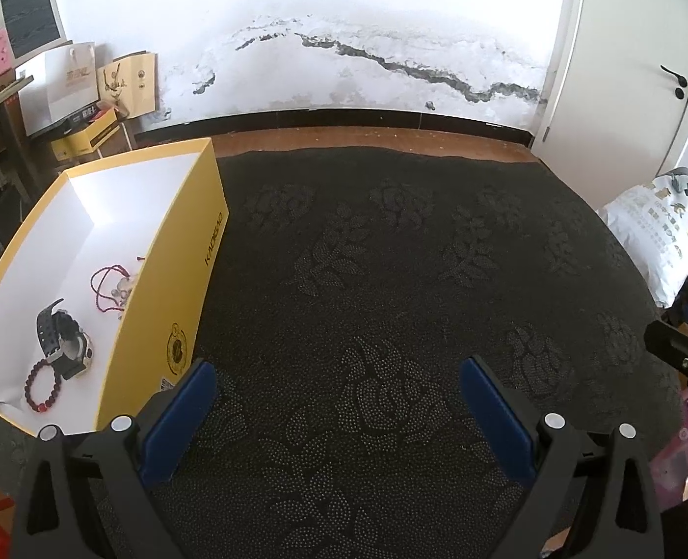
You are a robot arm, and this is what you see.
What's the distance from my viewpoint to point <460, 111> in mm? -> 1461
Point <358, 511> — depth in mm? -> 173
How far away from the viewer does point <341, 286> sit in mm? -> 297
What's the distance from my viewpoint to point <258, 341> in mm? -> 255
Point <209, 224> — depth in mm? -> 284
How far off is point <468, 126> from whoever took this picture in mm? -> 1527
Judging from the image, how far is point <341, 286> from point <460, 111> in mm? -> 1667
